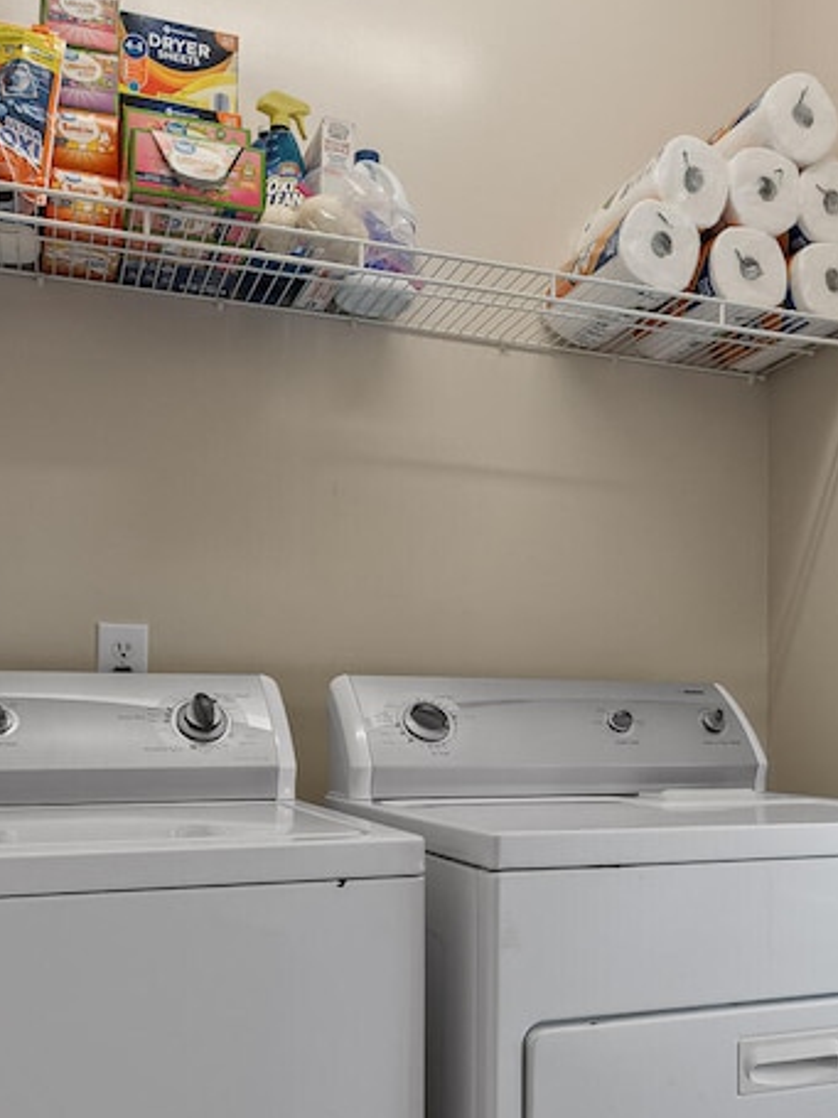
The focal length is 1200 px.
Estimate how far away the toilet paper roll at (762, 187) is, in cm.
199.0
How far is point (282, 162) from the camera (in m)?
1.734
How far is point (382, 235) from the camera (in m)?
1.813
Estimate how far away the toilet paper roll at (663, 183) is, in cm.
193.8
